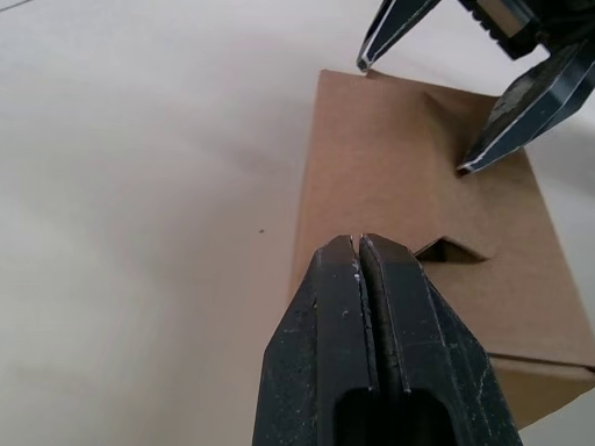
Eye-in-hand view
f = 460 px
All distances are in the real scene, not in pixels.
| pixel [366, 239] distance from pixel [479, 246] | 1.4 inches. |
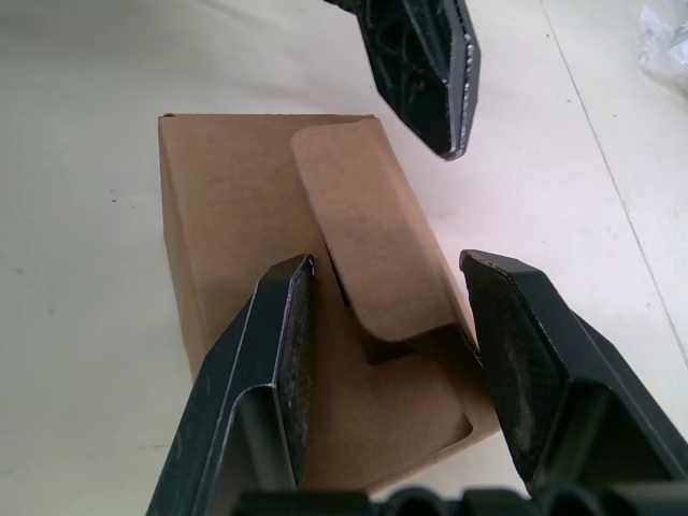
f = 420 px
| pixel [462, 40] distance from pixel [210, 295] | 3.6 inches. |
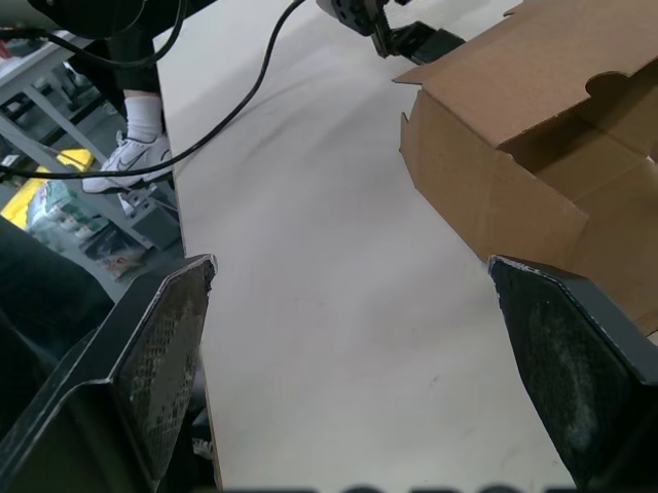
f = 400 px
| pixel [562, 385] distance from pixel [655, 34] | 6.3 inches. |
